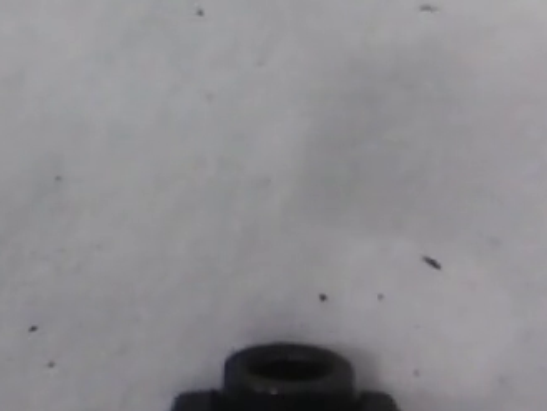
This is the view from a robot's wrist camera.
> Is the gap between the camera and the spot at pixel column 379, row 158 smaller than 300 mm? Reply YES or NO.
YES
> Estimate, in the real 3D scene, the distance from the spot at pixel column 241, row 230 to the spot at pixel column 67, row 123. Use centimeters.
A string stretched from the spot at pixel column 241, row 230 to the spot at pixel column 67, row 123 would measure 2.8 cm.
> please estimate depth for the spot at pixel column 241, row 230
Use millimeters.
The z-distance from the camera to the spot at pixel column 241, row 230 is 115 mm.
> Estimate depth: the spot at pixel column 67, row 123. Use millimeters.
The depth of the spot at pixel column 67, row 123 is 111 mm.
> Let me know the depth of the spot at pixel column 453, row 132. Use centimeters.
The camera sees the spot at pixel column 453, row 132 at a depth of 11.3 cm.
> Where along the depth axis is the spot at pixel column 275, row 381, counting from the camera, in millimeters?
The spot at pixel column 275, row 381 lies at roughly 103 mm from the camera.
